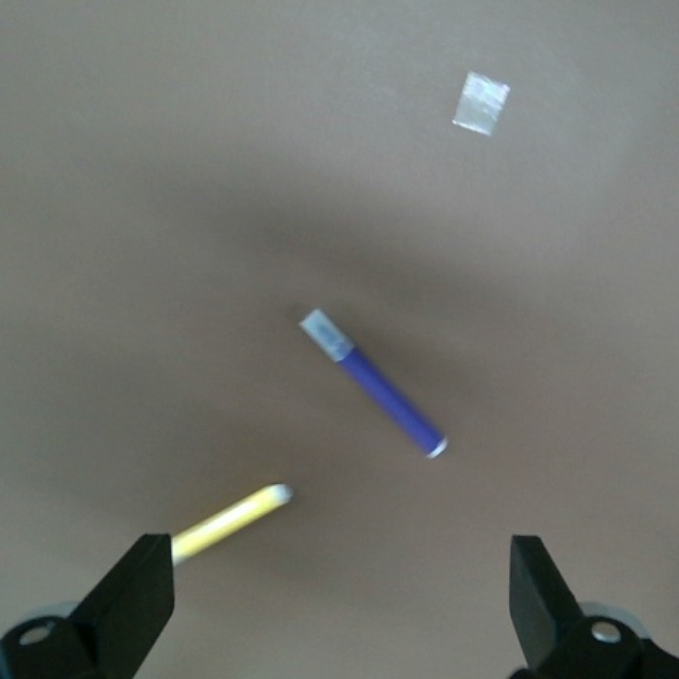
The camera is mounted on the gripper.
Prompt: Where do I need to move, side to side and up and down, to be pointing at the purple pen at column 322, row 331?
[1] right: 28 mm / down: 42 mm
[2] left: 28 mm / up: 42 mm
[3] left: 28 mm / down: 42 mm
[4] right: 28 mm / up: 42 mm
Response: 2

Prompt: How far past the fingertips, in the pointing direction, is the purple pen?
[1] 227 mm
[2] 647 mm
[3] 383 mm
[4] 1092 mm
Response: 1

